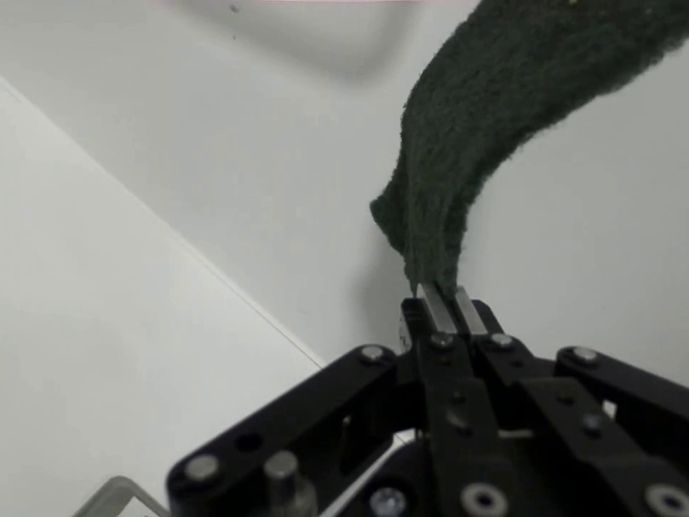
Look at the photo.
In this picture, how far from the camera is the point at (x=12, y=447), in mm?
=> 543 mm or so.
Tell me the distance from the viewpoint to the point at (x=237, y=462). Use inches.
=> 3.5 in from the camera.
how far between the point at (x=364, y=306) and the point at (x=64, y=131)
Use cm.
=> Around 28.5 cm.
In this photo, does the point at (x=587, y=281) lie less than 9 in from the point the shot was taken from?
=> no
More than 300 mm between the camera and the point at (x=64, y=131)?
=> yes
